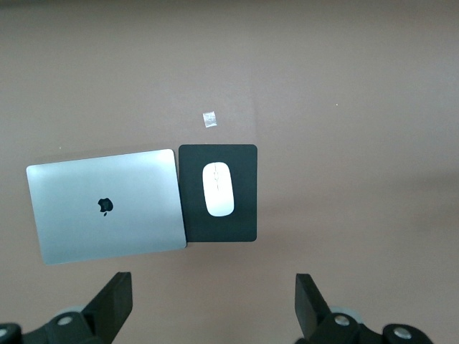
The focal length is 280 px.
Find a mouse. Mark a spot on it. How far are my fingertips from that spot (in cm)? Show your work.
Where the fingertips would meet: at (214, 280), depth ~ 16.4 cm
Mouse: at (219, 189), depth ~ 55.9 cm
Ahead = object depth - fingertip depth = 55.9 - 16.4 = 39.5 cm
Right of the fingertips ~ -1.5 cm
Down from the fingertips ~ -3.3 cm
Total distance = sqrt(ahead**2 + right**2 + down**2) = sqrt(39.5**2 + (-1.5)**2 + (-3.3)**2) = 39.7 cm
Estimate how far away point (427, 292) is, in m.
0.61
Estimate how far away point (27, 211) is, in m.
0.58
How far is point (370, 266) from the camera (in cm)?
60.6
